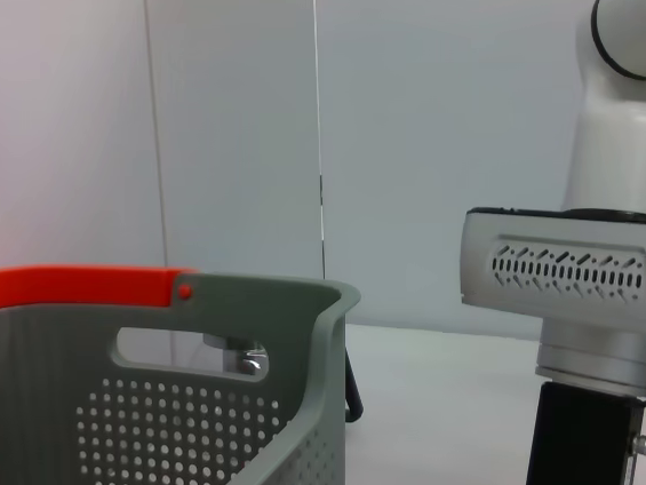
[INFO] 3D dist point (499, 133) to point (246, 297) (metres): 0.564
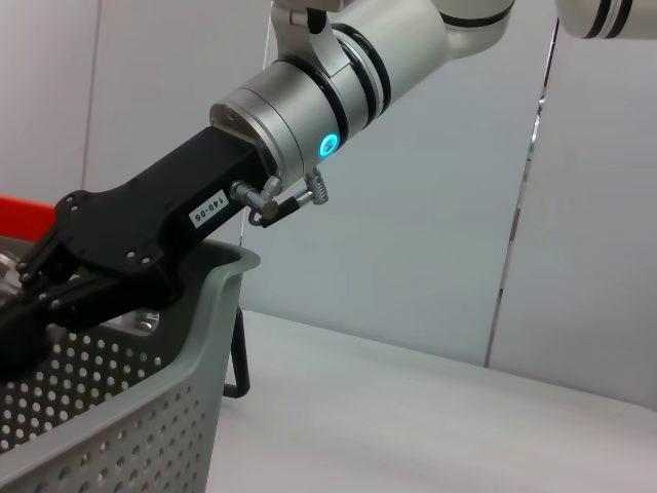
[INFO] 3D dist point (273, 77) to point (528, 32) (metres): 0.590
